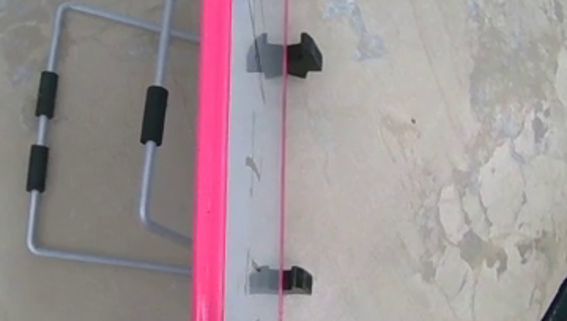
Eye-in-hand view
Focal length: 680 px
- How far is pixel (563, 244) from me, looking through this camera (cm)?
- Pixel (563, 244) sits about 56.2 centimeters away.
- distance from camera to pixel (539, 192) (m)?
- That's 0.562 meters.
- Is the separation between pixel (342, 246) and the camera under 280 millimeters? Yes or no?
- No
